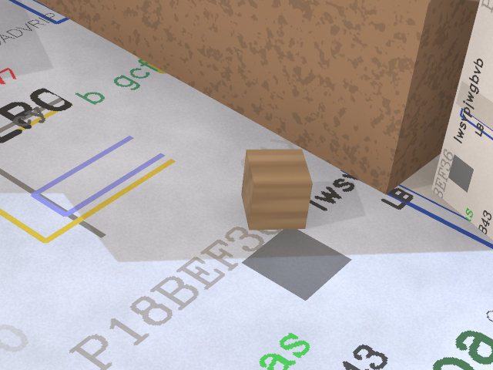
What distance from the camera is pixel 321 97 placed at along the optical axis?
14.57 inches

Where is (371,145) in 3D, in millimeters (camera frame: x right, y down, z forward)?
(45, -14, 364)

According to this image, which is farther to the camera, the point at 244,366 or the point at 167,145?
the point at 167,145

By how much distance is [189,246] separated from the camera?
337 mm

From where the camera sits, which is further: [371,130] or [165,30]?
[165,30]

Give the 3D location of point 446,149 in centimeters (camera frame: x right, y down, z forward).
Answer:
(7.2, -1.3, 36.0)

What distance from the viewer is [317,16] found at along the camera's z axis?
1.164 ft

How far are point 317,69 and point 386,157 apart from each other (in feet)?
0.133

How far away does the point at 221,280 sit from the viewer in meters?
0.325

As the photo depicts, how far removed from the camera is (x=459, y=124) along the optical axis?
1.149ft

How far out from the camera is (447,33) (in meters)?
0.345

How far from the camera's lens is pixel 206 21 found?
39.4 cm

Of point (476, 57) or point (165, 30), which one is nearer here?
point (476, 57)

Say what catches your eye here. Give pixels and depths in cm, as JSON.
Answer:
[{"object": "block", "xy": [276, 189], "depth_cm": 33.7}]

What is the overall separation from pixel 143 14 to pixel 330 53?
9.6 cm

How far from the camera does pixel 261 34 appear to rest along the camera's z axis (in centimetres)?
37.7

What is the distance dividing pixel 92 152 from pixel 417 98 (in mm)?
120

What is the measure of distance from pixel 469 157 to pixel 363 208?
0.136ft
